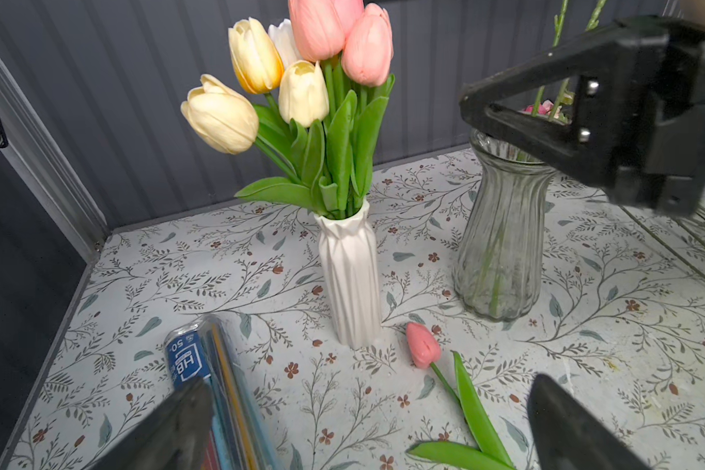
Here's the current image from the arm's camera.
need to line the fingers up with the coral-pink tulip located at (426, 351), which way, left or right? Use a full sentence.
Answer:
Relative to the gripper, the coral-pink tulip located at (426, 351) is on the right.
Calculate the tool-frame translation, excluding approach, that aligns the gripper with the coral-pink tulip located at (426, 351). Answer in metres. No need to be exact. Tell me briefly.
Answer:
It's 0.06 meters right and 0.21 meters down.
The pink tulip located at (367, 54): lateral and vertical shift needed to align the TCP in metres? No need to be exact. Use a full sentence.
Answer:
Centering the claw on the pink tulip located at (367, 54) means moving it 0.00 meters right and 0.06 meters up.
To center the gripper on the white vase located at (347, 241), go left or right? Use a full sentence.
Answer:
To bring the tool in line with the white vase located at (347, 241), nudge it left.
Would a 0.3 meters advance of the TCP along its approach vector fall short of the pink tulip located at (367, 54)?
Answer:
No.
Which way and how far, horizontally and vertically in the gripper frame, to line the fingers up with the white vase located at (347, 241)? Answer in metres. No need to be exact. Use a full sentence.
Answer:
It's 0.02 meters left and 0.09 meters down in the gripper's frame.
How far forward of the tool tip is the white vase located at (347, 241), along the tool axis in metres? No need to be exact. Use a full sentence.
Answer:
In the pointing direction, the distance still to close between the jaws and the white vase located at (347, 241) is 0.20 meters.
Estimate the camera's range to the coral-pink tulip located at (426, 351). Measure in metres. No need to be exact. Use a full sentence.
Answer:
From the viewpoint of this photo, the coral-pink tulip located at (426, 351) is 0.37 meters away.
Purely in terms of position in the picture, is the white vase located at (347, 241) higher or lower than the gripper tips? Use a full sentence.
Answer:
In the picture, the white vase located at (347, 241) appears higher than the gripper tips.
